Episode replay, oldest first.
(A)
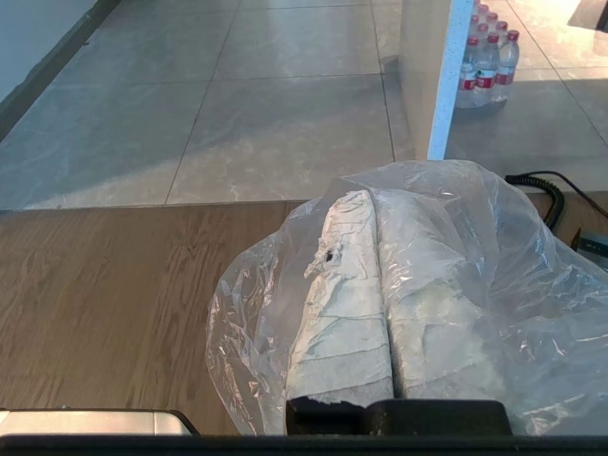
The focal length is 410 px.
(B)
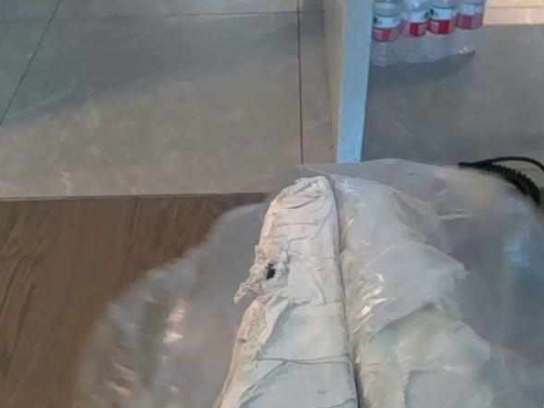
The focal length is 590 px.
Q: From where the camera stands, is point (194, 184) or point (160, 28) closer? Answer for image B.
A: point (194, 184)
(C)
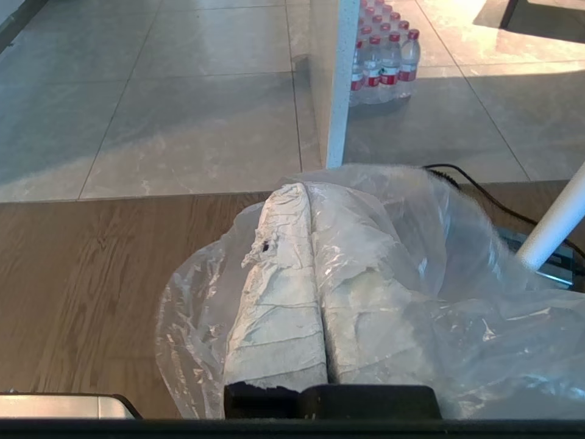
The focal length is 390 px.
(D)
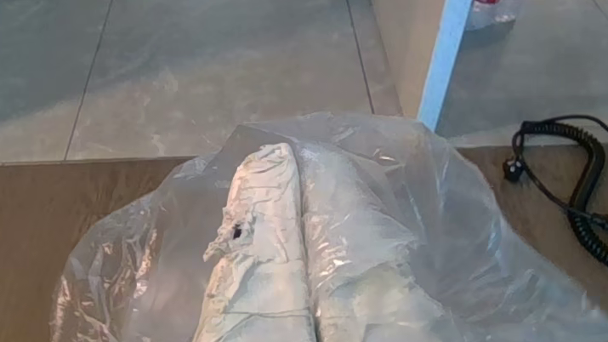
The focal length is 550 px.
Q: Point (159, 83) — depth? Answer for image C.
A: 139.6 cm
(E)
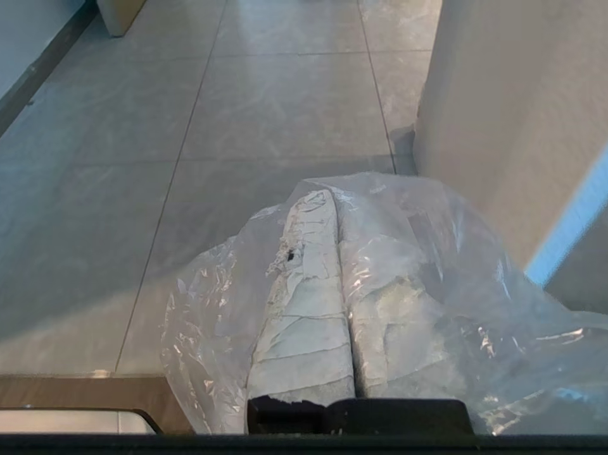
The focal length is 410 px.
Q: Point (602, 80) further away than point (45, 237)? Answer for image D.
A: yep
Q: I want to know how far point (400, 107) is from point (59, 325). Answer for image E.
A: 110.4 cm
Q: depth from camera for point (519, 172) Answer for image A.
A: 104.1 cm
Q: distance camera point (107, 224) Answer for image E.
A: 100.4 cm
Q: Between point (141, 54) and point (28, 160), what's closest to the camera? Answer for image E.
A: point (28, 160)
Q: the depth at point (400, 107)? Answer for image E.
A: 129.5 cm
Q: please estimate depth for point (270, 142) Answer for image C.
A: 117.2 cm
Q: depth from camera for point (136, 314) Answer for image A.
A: 87.8 cm
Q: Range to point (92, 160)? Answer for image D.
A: 100.9 cm
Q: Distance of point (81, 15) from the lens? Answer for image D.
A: 134.3 cm
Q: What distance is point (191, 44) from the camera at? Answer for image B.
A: 137.1 cm
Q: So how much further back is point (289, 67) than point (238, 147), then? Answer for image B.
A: 17.2 cm
